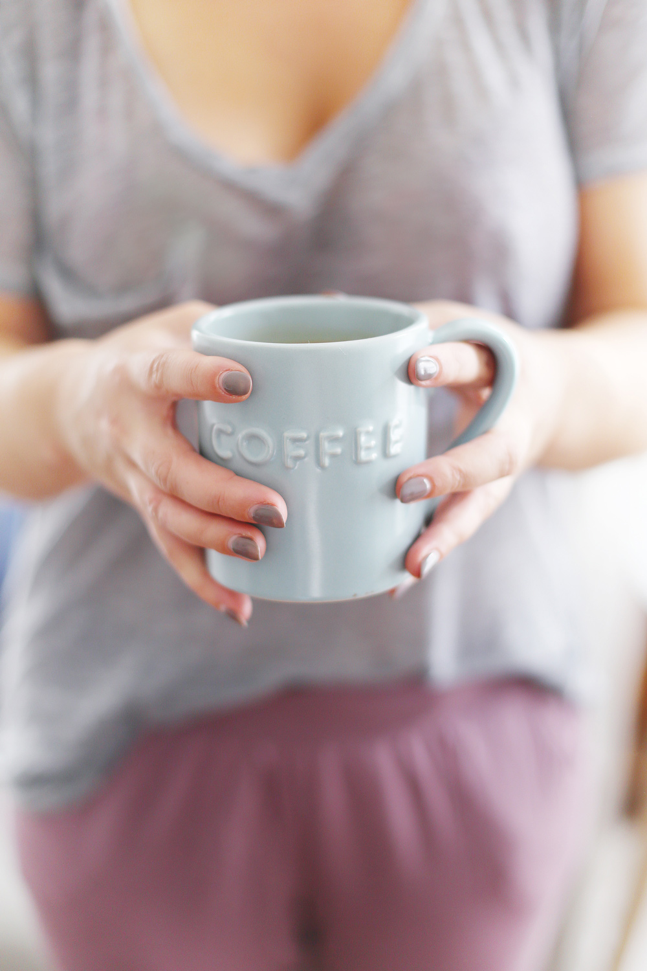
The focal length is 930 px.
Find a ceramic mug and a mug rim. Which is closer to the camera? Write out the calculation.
Ceramic mug: pixel (332, 436), depth ≈ 32.5 cm
Mug rim: pixel (306, 301), depth ≈ 37.5 cm
Depths: 32.5 < 37.5
Answer: ceramic mug
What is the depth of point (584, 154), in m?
0.456
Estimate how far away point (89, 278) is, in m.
0.474
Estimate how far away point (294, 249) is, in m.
0.457
